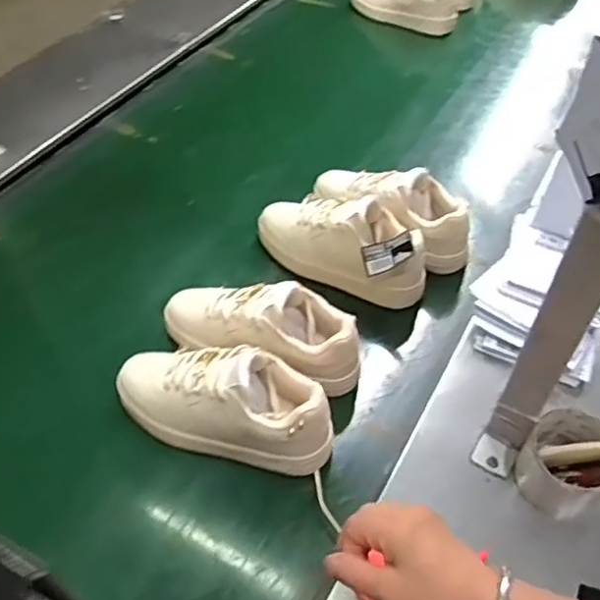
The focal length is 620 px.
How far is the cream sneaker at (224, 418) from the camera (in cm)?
67.4
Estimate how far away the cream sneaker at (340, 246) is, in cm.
84.5
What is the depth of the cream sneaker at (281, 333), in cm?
73.9
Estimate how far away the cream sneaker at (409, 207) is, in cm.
88.6
